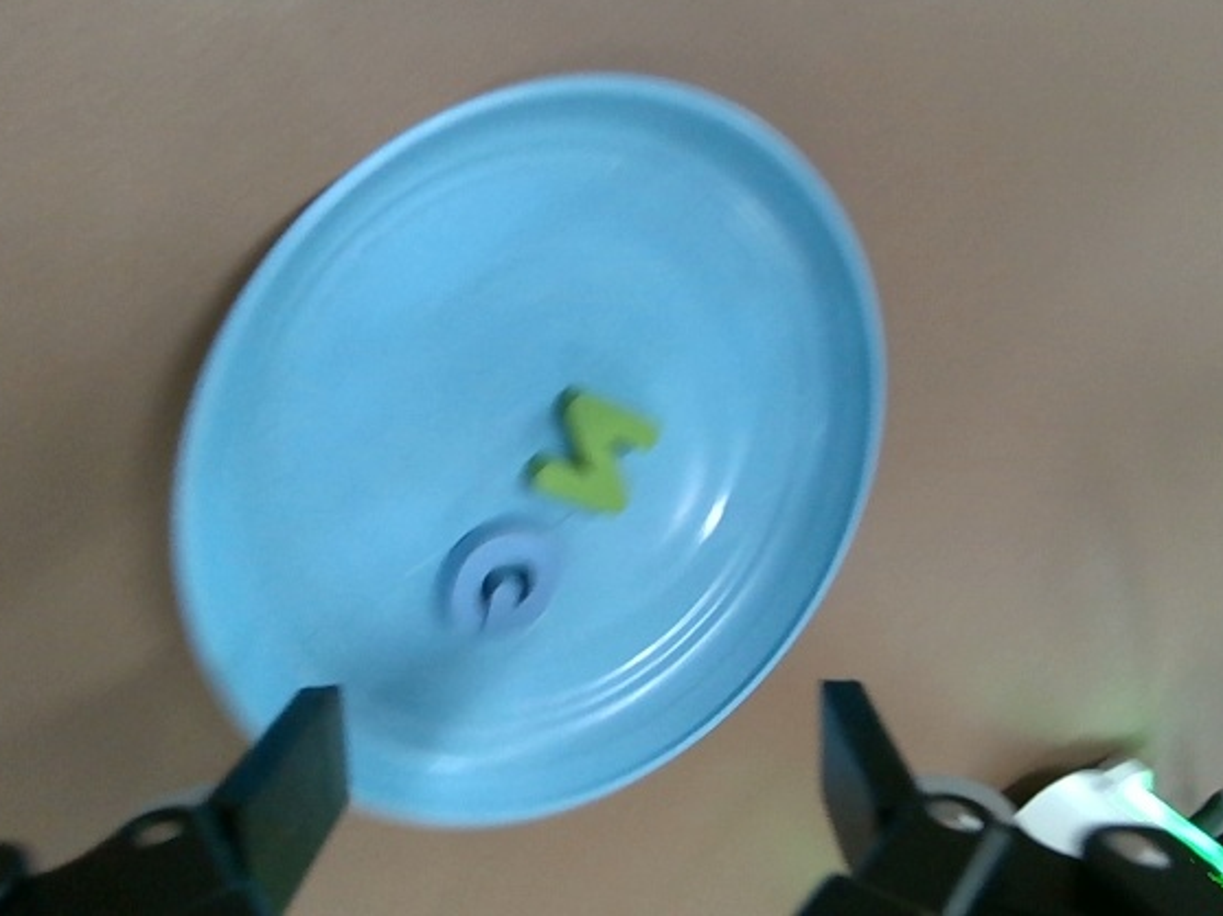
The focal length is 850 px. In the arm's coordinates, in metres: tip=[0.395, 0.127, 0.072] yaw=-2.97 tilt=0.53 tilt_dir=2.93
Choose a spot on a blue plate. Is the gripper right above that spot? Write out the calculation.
Blue plate: at (616, 237)
Spot straight below the gripper: (462, 546)
Offset right in the picture ≈ 0.049 m
Offset up in the picture ≈ 0.078 m
Picture right, in the arm's axes = (cos(yaw), sin(yaw)) = (cos(-2.97), sin(-2.97)) = (-0.985, -0.171)
Picture up, in the arm's axes = (-sin(yaw), cos(yaw)) = (0.171, -0.985)
Move = offset right * picture right + offset up * picture up = 0.049 * (-0.985, -0.171) + 0.078 * (0.171, -0.985) = (-0.035, -0.085) m
Target = tip + move = (0.395, 0.127) + (-0.035, -0.085) = (0.360, 0.042) m
Distance to move = sqrt((-0.035)^2 + (-0.085)^2) = 0.092 m
Lined up (within 0.02 m)? 0.092 >= 0.02, so no
